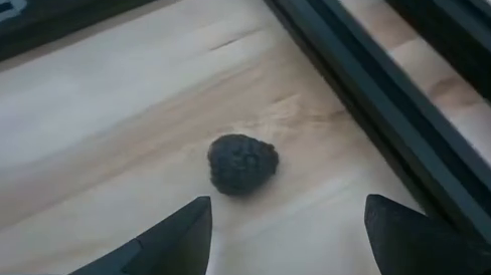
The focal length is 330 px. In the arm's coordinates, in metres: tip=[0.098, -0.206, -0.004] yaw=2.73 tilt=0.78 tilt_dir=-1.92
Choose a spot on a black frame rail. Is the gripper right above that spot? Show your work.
Black frame rail: at (389, 99)
Going straight down, the gripper lands at: (289, 217)
Gap right in the image ≈ 0.040 m
Gap up in the image ≈ 0.041 m
Image right, in the arm's axes = (cos(yaw), sin(yaw)) = (cos(2.73), sin(2.73)) = (-0.916, 0.400)
Image up, in the arm's axes = (-sin(yaw), cos(yaw)) = (-0.400, -0.916)
Move = gap right · image right + gap up · image up = 0.040 · (-0.916, 0.400) + 0.041 · (-0.400, -0.916) = (-0.053, -0.022) m
Target = tip + move = (0.098, -0.206) + (-0.053, -0.022) = (0.045, -0.228) m
Distance to move = √((-0.053)² + (-0.022)²) = 0.057 m
Lined up (within 0.02 m)? 0.057 ≥ 0.02, so no
